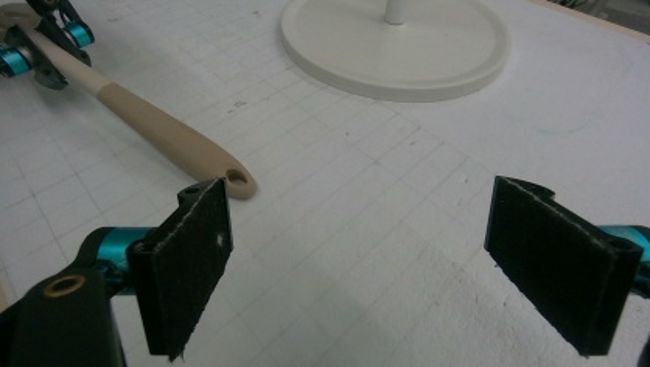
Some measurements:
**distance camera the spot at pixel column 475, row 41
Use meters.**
0.29m

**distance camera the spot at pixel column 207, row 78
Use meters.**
0.27m

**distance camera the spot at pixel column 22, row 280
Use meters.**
0.16m

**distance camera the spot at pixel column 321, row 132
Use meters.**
0.23m

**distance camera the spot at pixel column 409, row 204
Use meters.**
0.19m

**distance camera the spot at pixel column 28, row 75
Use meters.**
0.26m

